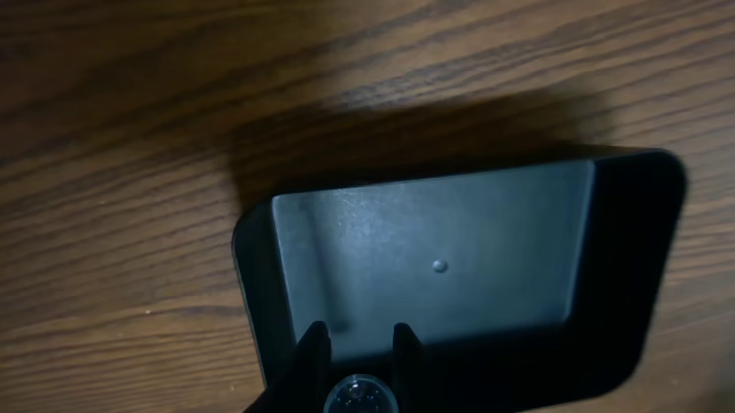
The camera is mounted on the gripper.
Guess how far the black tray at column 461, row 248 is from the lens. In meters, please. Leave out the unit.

0.19

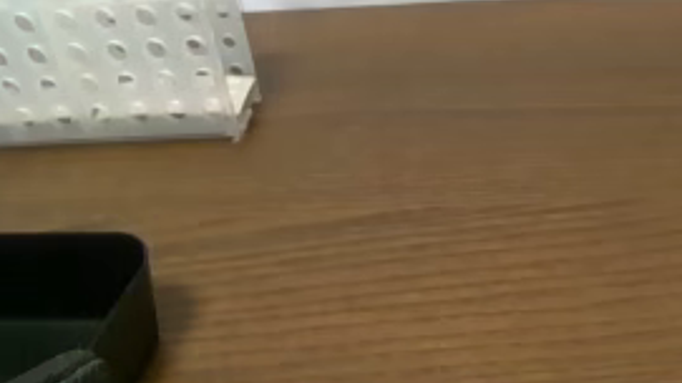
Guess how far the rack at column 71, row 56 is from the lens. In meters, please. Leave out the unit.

0.48

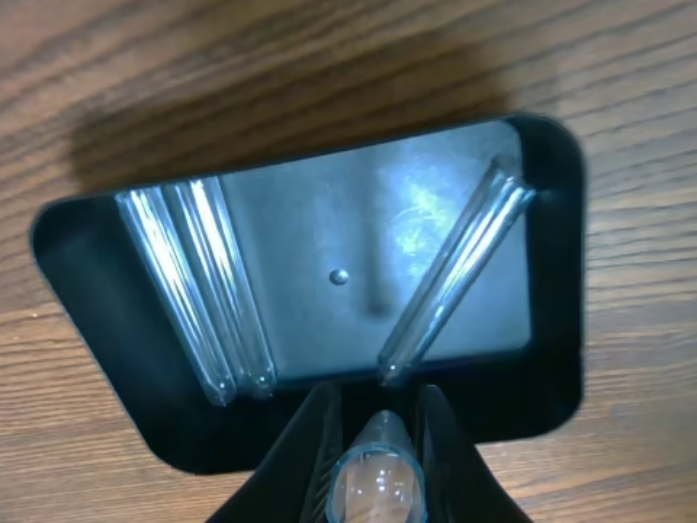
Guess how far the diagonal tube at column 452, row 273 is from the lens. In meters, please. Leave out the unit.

0.20

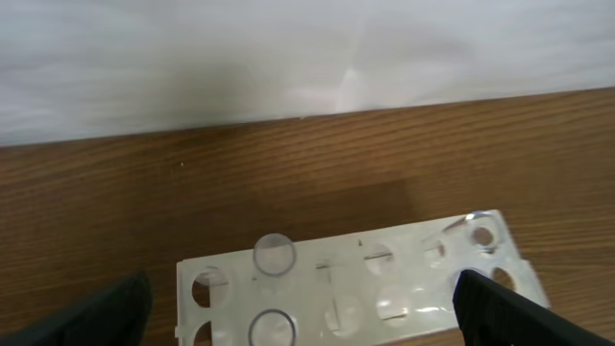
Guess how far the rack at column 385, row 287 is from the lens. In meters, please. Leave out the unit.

0.16

